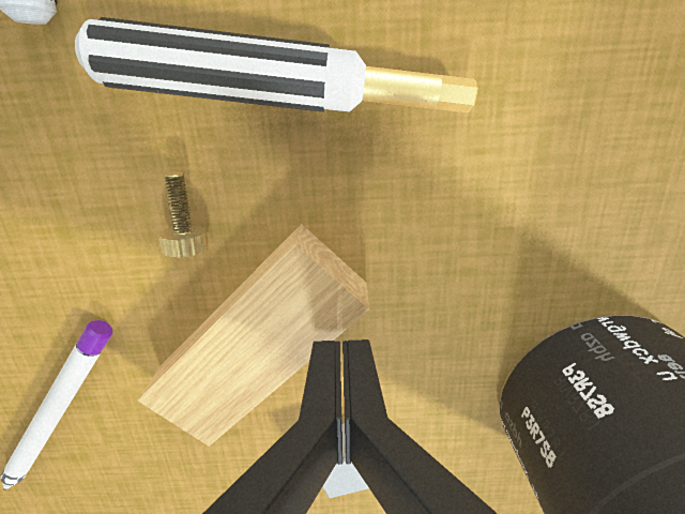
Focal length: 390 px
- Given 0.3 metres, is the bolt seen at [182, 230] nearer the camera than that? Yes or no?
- Yes
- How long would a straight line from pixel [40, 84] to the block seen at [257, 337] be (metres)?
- ~0.098 metres
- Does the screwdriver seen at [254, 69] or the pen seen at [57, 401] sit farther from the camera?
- My answer is the pen.
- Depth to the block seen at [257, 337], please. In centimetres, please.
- It's roughly 12.6 centimetres from the lens.
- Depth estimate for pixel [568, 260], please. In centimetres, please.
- Somewhere near 13.5 centimetres.
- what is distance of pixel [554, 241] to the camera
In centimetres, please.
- Close to 13.2 centimetres.
